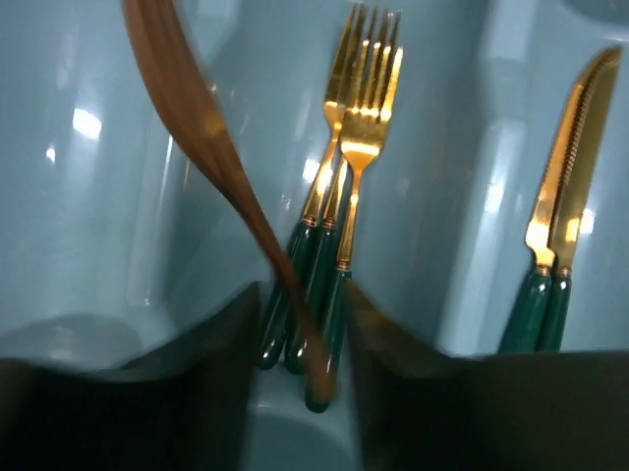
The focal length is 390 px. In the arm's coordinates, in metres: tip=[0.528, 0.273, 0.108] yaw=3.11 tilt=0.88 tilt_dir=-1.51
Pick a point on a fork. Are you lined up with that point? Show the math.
Fork: pixel (371, 90)
Where the gripper would land if lowered vertically: (318, 274)
Gap right in the picture ≈ 0.028 m
Gap up in the picture ≈ 0.092 m
Picture right, in the arm's axes = (cos(yaw), sin(yaw)) = (cos(3.11), sin(3.11)) = (-1.000, 0.032)
Picture up, in the arm's axes = (-sin(yaw), cos(yaw)) = (-0.032, -1.000)
Move = gap right × picture right + gap up × picture up = 0.028 × (-1.000, 0.032) + 0.092 × (-0.032, -1.000) = (-0.031, -0.091) m
Target = tip + move = (0.528, 0.273) + (-0.031, -0.091) = (0.497, 0.182) m
Distance to move = √((-0.031)² + (-0.091)²) = 0.096 m
Lined up (within 0.02 m)? 0.096 ≥ 0.02, so no
